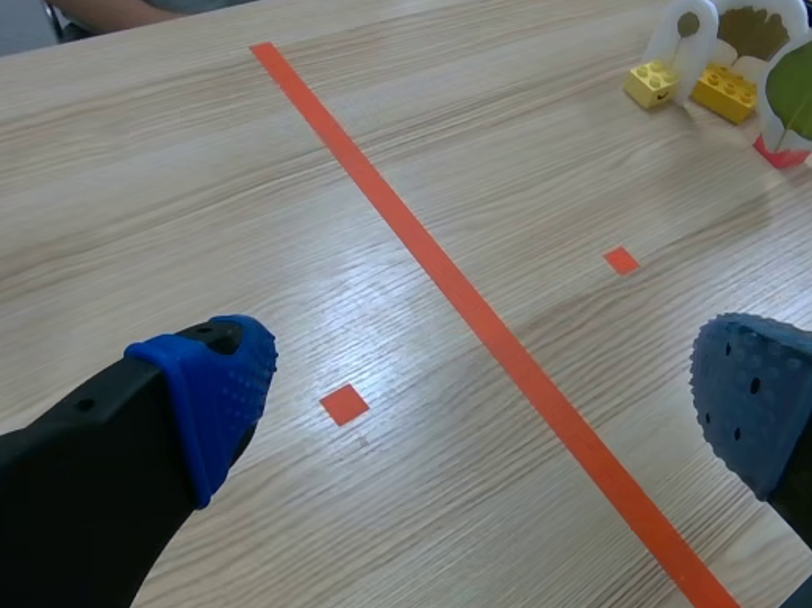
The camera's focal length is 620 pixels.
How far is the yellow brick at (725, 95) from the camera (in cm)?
53.3
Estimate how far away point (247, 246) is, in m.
0.388
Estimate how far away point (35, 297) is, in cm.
35.0
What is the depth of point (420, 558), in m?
0.299
